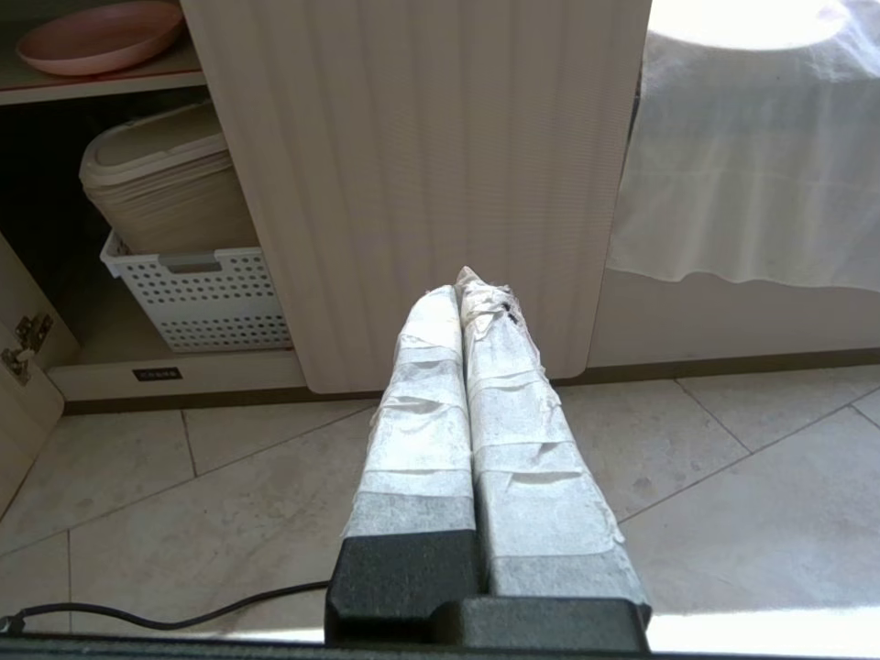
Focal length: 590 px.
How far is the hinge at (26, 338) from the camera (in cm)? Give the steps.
Physical span ≈ 9.2 cm
Opposite edges: (11, 373), (37, 315)
Span in pixels = √((37 − 11)² + (373 − 315)²) = 64 px
Depth = focal length × physical span / span in pixels = 590 × 9.2 / 64 = 84.8 cm
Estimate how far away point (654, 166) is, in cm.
62.1
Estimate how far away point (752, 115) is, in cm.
58.9
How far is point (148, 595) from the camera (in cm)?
73.8
